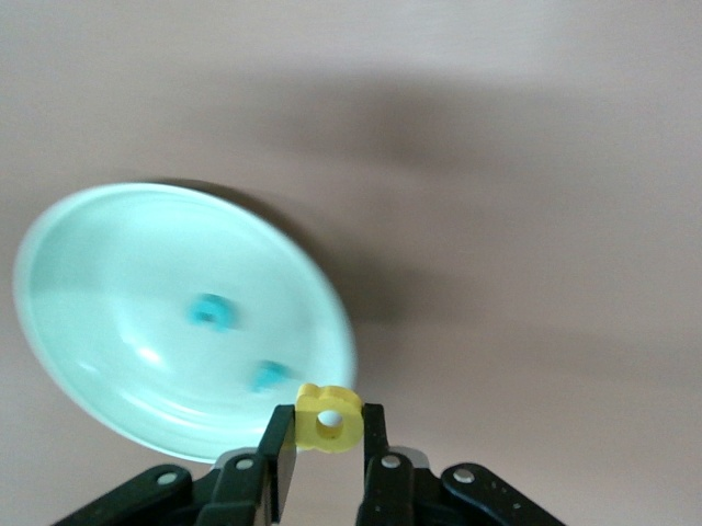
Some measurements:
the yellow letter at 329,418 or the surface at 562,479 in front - the yellow letter at 329,418
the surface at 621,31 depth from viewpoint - 0.175 m
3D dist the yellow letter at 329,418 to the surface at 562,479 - 0.234 m
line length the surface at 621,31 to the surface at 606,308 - 0.137 m
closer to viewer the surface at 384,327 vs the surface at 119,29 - the surface at 119,29
